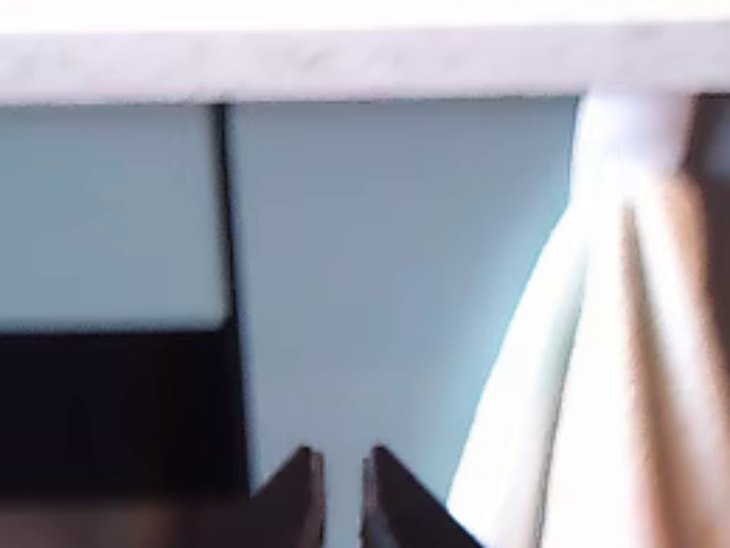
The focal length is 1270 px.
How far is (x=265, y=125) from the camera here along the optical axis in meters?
0.335

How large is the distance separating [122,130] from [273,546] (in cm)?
24.4

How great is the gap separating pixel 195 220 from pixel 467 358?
9.2 cm

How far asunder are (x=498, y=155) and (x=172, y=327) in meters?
0.111

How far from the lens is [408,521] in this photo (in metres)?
0.112

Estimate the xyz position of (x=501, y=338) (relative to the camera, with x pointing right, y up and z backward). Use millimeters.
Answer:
(40, -19, -377)

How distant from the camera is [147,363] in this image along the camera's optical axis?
386mm

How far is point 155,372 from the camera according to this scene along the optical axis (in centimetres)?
38.8

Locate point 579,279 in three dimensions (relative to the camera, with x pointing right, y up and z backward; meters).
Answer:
(0.058, -0.001, -0.349)

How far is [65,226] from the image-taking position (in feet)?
1.156

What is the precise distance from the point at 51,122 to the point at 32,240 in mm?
40

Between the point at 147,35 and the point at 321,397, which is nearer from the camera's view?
the point at 147,35

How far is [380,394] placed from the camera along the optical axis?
0.390 m

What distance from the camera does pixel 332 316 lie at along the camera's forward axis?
0.373 metres

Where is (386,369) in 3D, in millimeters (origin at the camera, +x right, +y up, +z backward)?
(6, -29, -385)

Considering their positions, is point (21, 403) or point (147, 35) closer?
point (147, 35)

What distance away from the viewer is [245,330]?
1.235 feet

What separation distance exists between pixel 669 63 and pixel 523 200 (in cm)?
7.1

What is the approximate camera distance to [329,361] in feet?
1.255

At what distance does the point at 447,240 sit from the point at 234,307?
6.7cm

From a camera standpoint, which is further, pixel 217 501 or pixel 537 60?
pixel 217 501
